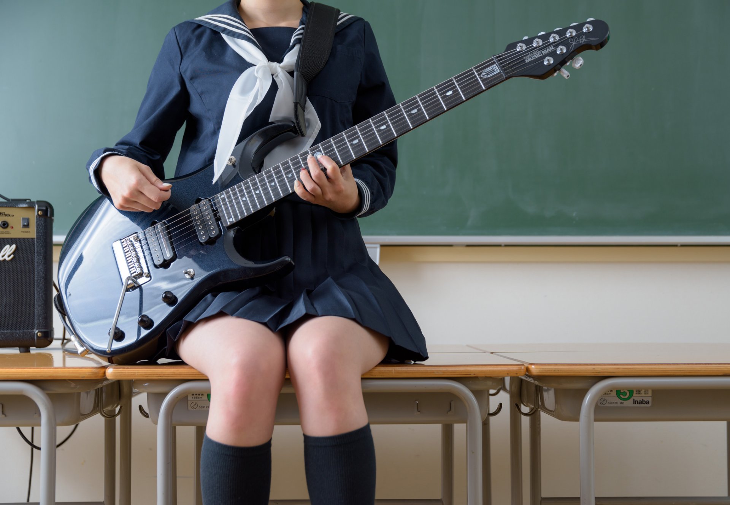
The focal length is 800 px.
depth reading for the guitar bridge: 1.2 meters
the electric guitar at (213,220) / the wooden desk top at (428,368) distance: 0.4 meters
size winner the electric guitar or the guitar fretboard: the electric guitar
